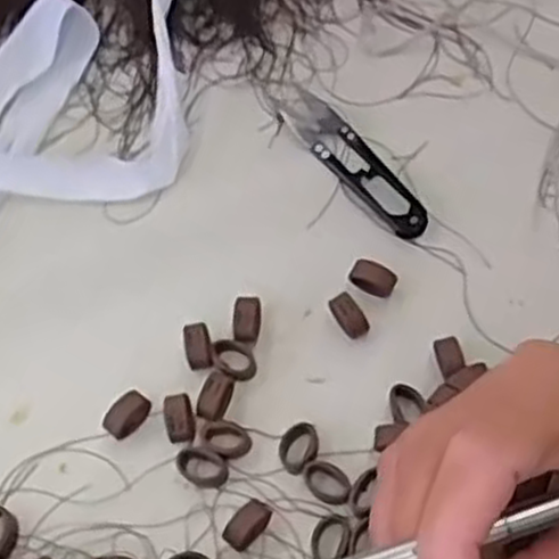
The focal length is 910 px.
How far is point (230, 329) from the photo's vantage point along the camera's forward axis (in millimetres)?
406

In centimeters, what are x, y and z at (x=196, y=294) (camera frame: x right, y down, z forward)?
(-3.7, 0.7, 42.3)

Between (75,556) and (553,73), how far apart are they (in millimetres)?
319

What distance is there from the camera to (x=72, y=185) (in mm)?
452

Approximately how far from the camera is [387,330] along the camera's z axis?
0.403 metres

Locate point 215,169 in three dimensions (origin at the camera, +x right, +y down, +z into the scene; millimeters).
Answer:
(-30, -53, 455)

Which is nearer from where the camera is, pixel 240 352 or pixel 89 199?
pixel 240 352

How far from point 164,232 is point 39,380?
8.9cm

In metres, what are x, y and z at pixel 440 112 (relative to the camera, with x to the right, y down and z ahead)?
(0.080, -0.082, 0.450)

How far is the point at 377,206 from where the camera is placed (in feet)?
1.402

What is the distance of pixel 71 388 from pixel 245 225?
11.0 centimetres

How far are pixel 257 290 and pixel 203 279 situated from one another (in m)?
0.027

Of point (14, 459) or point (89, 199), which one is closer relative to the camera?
point (14, 459)

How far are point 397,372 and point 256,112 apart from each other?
15.9cm

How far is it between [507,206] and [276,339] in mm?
124

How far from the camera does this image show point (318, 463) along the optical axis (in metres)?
0.372

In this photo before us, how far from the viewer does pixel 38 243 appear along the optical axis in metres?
0.450

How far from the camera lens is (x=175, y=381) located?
1.306 ft

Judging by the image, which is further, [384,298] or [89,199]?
[89,199]

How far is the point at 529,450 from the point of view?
8.83 inches

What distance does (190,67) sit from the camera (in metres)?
0.485
